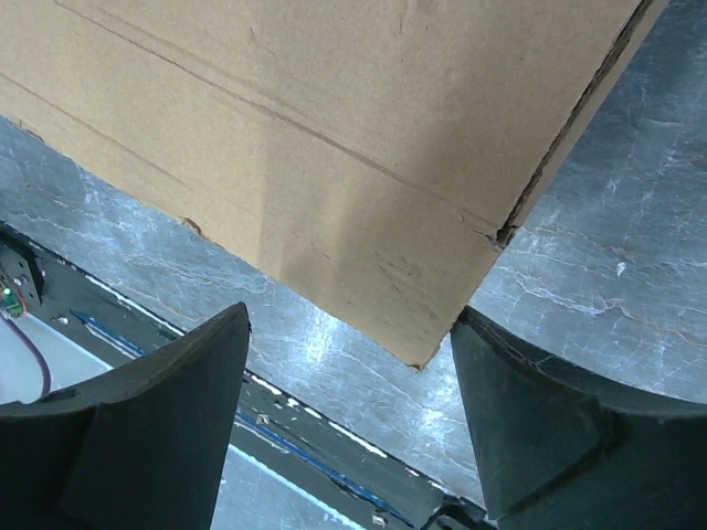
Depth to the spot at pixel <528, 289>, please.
Close to 19.6 centimetres.
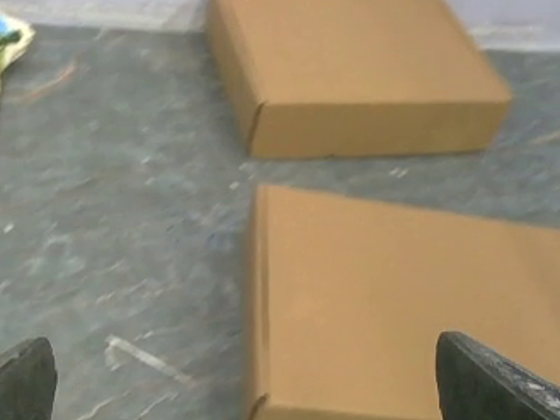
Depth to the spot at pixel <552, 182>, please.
Close to 69.1 centimetres.
